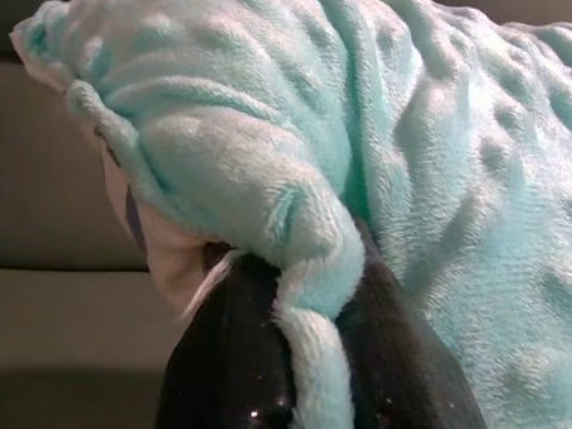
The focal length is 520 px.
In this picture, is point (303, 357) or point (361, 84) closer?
point (303, 357)

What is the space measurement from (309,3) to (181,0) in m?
0.032

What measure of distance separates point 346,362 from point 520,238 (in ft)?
0.209

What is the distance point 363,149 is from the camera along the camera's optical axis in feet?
0.365

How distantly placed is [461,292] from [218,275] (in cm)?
4.9

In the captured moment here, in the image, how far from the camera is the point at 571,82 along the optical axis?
0.156 m

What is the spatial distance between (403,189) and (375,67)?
3.2 cm

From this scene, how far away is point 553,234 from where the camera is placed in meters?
0.113

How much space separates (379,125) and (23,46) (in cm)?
12.0

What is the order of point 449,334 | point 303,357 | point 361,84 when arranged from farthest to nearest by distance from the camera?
point 361,84, point 449,334, point 303,357

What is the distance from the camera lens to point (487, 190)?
113 millimetres

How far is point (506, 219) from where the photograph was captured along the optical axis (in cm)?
11.0

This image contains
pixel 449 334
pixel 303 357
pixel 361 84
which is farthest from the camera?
pixel 361 84

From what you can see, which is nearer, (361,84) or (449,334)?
(449,334)

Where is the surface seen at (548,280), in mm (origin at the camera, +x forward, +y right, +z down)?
(106, 53, 13)

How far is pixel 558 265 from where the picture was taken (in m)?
0.109

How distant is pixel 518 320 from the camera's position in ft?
0.324

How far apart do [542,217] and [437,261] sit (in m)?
0.031

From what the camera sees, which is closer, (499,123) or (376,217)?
(376,217)

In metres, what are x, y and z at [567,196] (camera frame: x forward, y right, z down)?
(0.122, 0.065, -0.004)

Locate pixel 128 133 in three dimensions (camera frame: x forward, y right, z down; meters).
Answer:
(0.100, -0.031, -0.016)

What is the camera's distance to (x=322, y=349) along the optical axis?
0.061 meters

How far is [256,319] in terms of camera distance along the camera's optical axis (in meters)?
0.064
